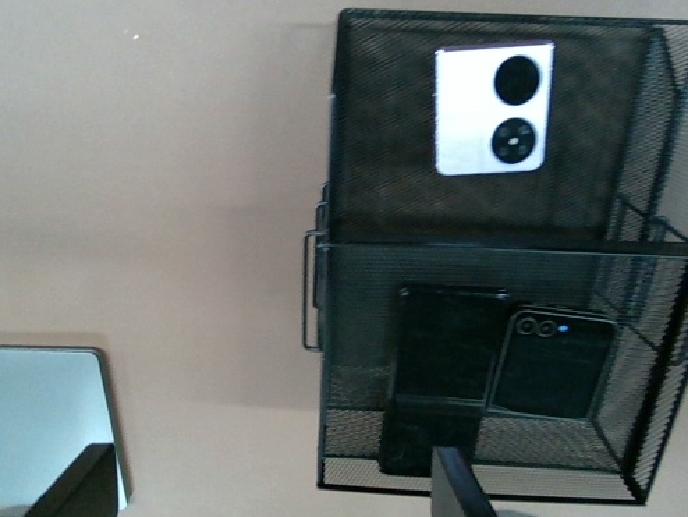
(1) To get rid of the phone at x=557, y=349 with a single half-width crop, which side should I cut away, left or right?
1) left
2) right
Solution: 2) right
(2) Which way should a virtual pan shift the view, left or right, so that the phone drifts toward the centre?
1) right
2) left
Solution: 1) right
